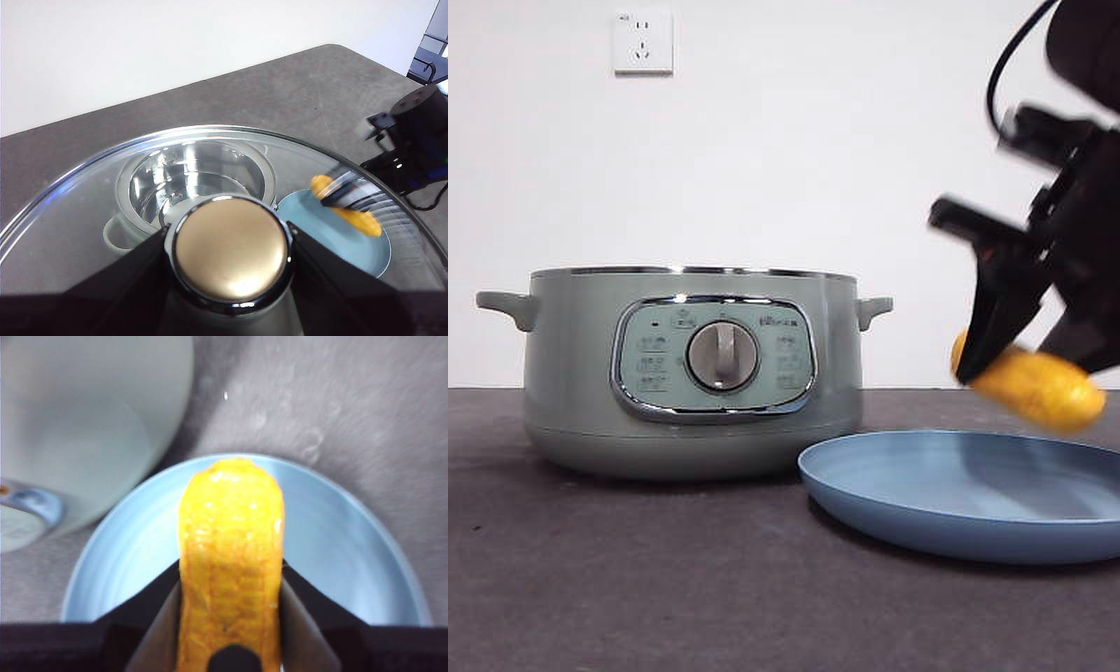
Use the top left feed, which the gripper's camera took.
Need to know the nearer one: the spot at pixel column 10, row 134 or the plate at column 330, row 231.
The plate at column 330, row 231, I think.
Which one's nearer, the spot at pixel column 77, row 322 or the spot at pixel column 231, row 218?
The spot at pixel column 77, row 322 is the nearer one.
Measure how far the plate at column 330, row 231 and the spot at pixel column 77, row 322 are from each other.
Around 21.4 inches, point to point.
What's the distance from my viewpoint to the spot at pixel column 310, row 138?
Depth: 29.9 inches.
